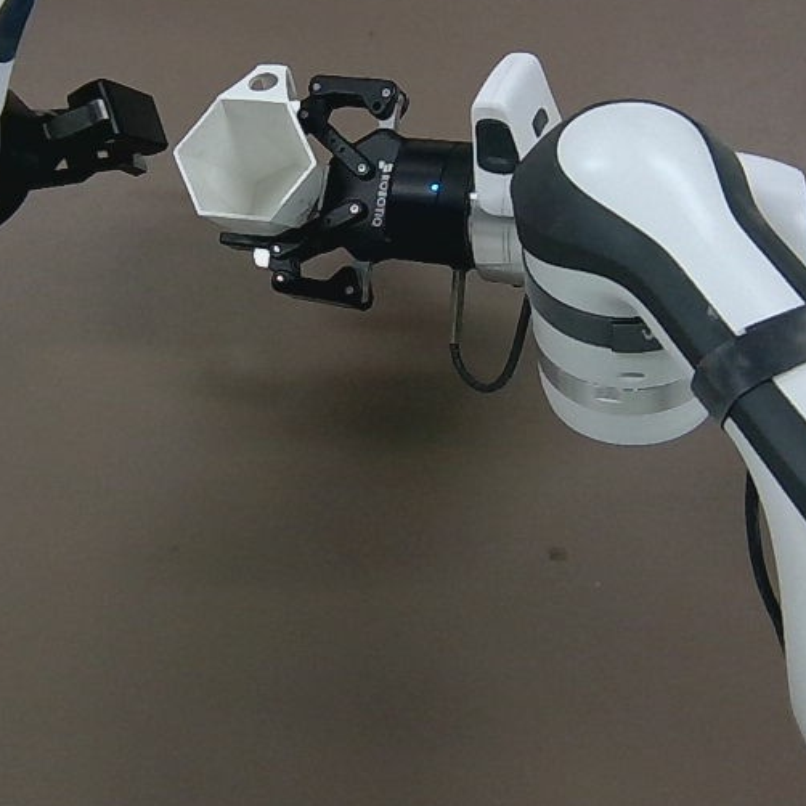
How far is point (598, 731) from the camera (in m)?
0.82
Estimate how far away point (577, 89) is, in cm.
87.2
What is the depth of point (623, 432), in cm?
54.7
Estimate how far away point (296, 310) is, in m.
0.85
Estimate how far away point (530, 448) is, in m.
0.84
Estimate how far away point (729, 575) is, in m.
0.84
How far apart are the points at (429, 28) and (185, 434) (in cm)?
37.5
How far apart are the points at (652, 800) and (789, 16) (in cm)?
61.6
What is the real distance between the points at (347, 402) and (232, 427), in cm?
9.2
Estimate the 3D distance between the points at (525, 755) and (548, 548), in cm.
15.4
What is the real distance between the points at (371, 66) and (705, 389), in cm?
51.5
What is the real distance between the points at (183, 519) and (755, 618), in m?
0.44
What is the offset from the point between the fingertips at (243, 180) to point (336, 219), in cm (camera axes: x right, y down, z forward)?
6.2, 2.9, -4.7
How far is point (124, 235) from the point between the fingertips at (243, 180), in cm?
17.4
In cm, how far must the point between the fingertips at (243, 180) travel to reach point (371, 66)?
20.8
